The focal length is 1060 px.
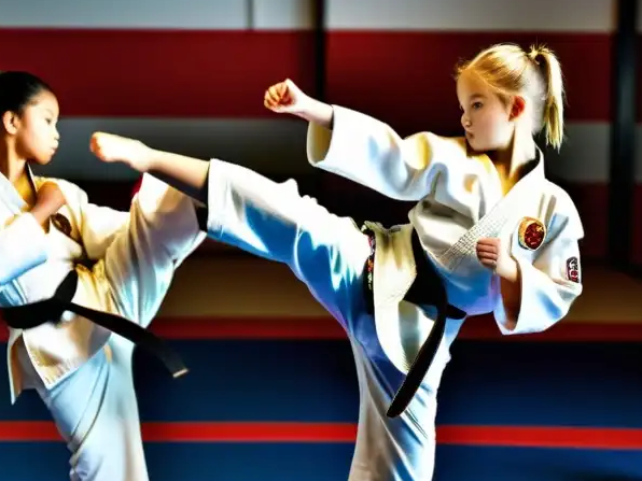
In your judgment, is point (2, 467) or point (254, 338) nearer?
point (2, 467)

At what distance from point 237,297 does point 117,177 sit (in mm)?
2177

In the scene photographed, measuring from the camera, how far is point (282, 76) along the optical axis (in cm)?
863

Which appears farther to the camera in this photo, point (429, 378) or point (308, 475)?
point (308, 475)

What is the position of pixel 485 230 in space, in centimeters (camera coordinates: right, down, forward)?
(32, -2, 210)

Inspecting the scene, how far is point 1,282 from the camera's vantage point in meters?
2.11

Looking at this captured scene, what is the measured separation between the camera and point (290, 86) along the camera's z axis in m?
1.97

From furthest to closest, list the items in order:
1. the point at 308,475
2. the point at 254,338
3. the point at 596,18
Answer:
the point at 596,18
the point at 254,338
the point at 308,475

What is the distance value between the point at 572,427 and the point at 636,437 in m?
0.23

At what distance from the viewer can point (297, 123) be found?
8513 millimetres

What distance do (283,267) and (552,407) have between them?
182 inches

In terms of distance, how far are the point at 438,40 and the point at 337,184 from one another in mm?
1374

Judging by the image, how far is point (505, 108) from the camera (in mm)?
2120

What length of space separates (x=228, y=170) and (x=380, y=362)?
53cm

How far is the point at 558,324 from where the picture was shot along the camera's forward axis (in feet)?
19.3

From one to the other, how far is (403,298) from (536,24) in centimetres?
660

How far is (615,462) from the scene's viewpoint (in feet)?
11.5

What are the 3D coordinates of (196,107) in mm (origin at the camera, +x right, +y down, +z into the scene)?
(-997, -1067, 8599)

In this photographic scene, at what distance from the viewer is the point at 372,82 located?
8442 millimetres

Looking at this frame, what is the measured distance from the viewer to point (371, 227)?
2258mm

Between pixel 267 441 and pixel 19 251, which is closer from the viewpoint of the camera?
pixel 19 251

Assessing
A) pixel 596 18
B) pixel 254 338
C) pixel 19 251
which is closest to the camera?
pixel 19 251

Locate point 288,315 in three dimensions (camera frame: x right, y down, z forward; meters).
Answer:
(-0.19, 0.43, 6.11)
